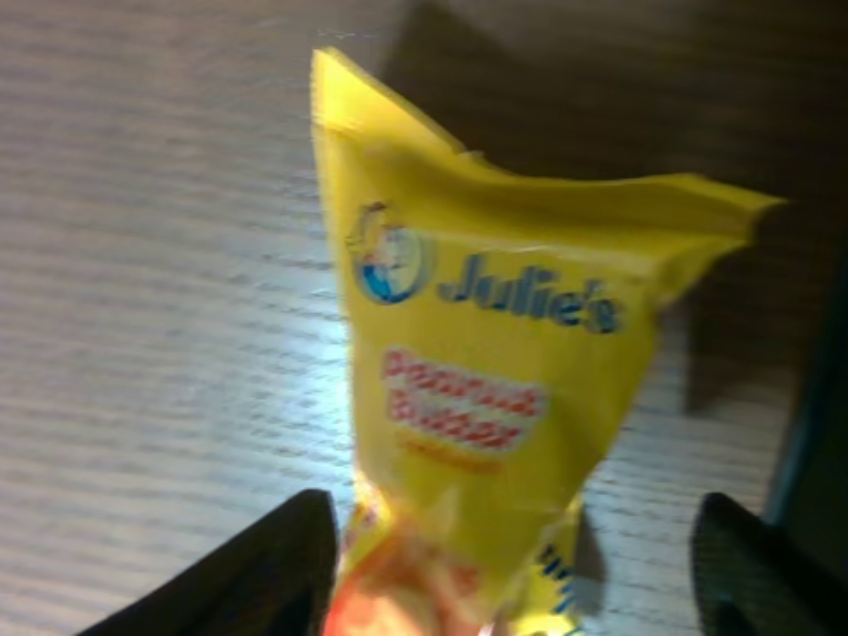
### wrist view, how much up or down to line the jaws with the yellow packet at (511, 272)?
The yellow packet at (511, 272) is 1.8 inches up.

### How much distance separates the camera from the yellow packet at (511, 272)?
About 2.8 inches.

